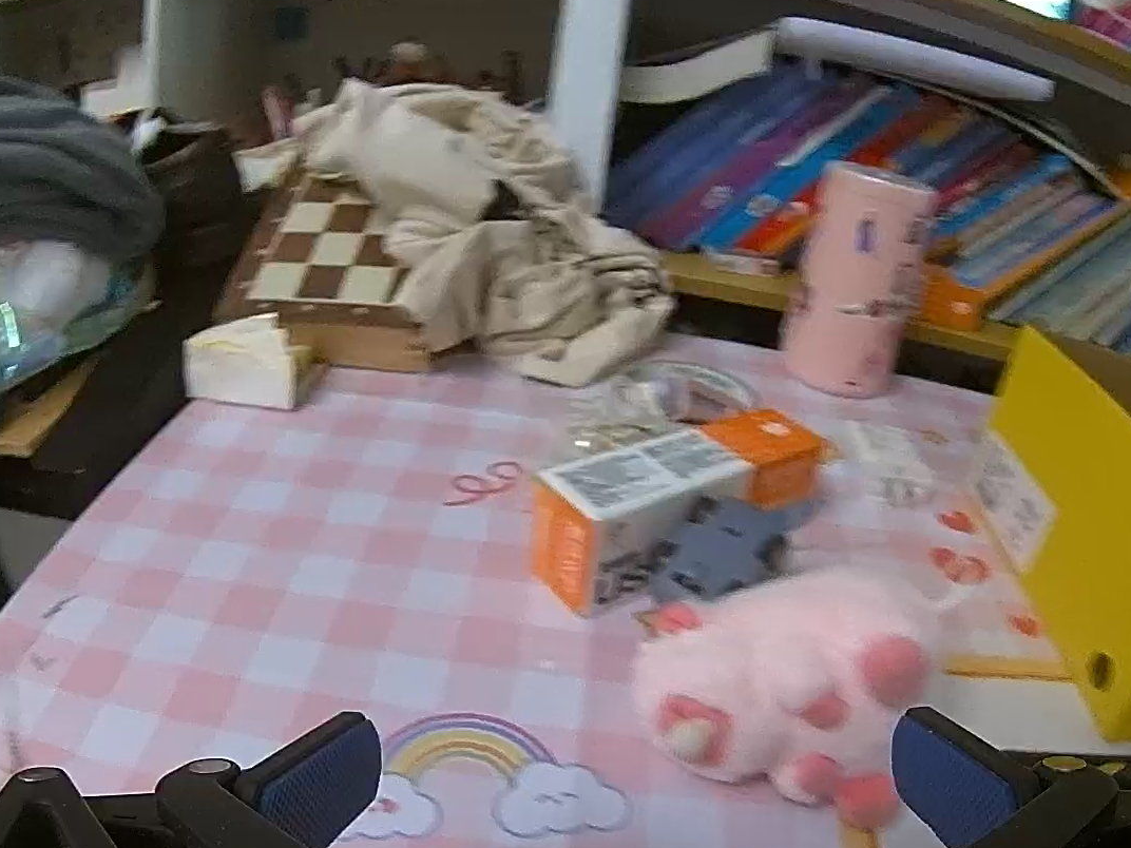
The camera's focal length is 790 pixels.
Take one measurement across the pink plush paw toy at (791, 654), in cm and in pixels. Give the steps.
Real size ≈ 7.9 cm
Endpoints: (750, 781), (819, 569)
Apparent size = √((819 − 750)² + (781 − 569)²) = 223 px
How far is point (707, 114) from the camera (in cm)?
60.6
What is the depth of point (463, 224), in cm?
47.8
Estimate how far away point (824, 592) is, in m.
0.26
